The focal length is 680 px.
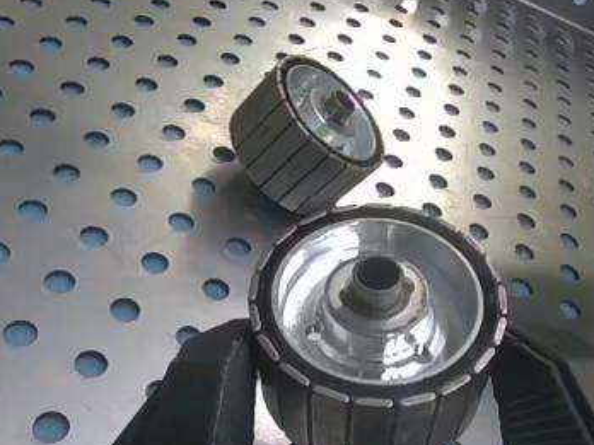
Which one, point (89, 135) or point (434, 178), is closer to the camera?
point (89, 135)

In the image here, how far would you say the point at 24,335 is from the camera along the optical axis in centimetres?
13.0

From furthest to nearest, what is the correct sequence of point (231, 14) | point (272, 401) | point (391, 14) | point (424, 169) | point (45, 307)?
point (391, 14), point (231, 14), point (424, 169), point (45, 307), point (272, 401)

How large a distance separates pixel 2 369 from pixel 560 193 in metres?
0.18

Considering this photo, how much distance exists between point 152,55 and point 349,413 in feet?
0.49

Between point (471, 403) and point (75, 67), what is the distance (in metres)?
0.15

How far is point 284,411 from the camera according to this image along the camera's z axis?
0.10 metres

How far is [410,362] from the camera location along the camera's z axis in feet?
0.30

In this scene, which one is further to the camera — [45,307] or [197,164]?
[197,164]

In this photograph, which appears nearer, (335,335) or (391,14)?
(335,335)

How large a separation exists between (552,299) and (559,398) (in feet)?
0.39

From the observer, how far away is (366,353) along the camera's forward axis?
9.4 cm

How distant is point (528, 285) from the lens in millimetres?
189

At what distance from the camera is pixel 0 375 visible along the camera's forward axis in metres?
0.12

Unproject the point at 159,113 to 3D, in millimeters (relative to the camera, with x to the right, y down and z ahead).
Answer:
(-38, -30, 190)

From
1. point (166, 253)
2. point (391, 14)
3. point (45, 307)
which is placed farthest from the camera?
point (391, 14)

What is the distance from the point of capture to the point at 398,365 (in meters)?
0.09

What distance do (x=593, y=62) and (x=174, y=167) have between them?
23.1 cm

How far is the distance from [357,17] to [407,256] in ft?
0.61

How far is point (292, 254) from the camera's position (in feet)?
0.35

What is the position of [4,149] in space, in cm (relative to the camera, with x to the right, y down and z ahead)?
(-7.1, -1.8, 16.4)

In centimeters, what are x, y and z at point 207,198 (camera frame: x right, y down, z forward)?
(-2.3, -0.6, 17.2)

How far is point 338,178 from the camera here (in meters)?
0.16
